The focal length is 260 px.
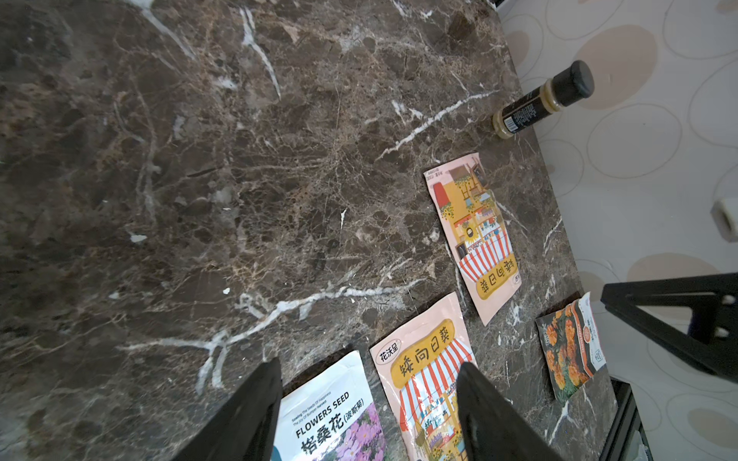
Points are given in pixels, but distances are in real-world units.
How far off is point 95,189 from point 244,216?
7.8cm

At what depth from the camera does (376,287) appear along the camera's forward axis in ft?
0.757

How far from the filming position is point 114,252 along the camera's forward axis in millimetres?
146

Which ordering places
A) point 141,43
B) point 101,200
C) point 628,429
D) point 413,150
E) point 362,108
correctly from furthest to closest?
point 628,429, point 413,150, point 362,108, point 141,43, point 101,200

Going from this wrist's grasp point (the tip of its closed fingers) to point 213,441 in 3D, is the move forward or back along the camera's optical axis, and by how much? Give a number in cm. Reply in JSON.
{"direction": "back", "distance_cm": 3.4}

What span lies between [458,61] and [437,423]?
0.406 meters

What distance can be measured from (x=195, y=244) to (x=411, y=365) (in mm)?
199

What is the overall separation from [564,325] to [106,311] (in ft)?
1.677

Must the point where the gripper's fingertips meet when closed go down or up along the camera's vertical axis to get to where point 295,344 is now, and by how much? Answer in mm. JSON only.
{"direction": "down", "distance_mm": 27}

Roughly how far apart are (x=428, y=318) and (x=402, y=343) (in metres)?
0.036

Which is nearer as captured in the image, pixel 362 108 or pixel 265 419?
pixel 265 419

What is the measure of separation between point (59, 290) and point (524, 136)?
20.89 inches

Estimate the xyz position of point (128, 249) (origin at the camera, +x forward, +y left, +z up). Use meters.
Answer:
(0.149, 0.137, -0.010)

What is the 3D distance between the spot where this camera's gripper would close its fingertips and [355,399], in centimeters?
12.3

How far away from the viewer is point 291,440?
6.59 inches

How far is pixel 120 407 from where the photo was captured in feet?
0.451

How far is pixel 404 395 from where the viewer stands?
0.223 metres

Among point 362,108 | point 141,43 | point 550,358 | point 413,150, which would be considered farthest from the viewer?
point 550,358

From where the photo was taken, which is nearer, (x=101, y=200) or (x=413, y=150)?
(x=101, y=200)

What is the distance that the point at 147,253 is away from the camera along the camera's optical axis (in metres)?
0.153

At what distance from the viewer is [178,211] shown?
164 mm

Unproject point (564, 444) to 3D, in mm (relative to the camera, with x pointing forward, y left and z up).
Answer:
(348, -270, -270)

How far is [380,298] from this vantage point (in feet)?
0.757

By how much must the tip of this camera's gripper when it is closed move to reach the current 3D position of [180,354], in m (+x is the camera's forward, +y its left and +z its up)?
(0.058, 0.110, -0.019)

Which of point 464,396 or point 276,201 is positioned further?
point 276,201

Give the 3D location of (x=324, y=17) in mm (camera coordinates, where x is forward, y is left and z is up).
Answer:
(247, 39, 191)

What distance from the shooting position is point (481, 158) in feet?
1.136
